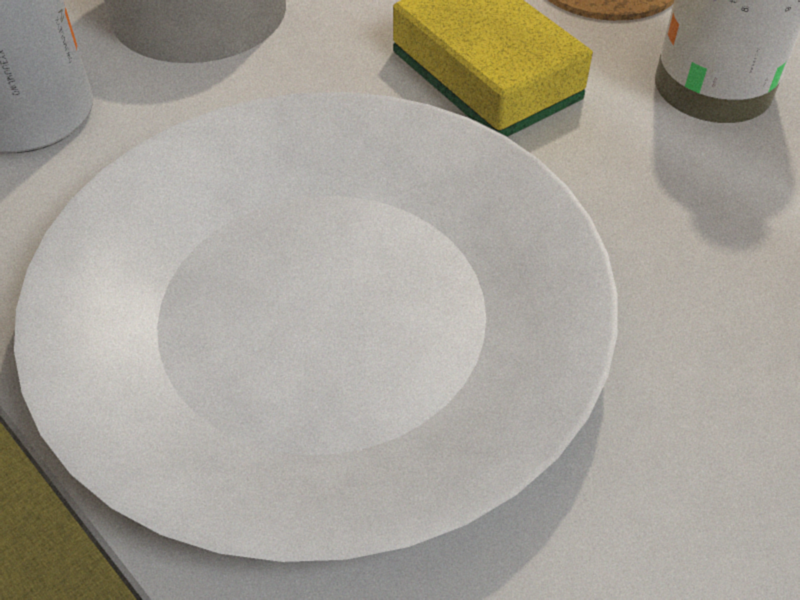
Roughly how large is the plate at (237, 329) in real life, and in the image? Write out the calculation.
Actual size ~ 23.1 cm
Edges: (15, 338), (617, 315)
Size in the image = sqrt((617 - 15)**2 + (338 - 315)**2) = 602 px
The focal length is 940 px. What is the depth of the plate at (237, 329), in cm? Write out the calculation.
Distance from the camera = focal length * actual size / size in the image = 940 * 23.1 / 602 = 36.1 cm
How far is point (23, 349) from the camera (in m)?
0.355
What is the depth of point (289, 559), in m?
0.303
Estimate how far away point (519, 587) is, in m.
0.322
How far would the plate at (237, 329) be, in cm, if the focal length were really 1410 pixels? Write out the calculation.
Distance from the camera = focal length * actual size / size in the image = 1410 * 23.1 / 602 = 54.1 cm
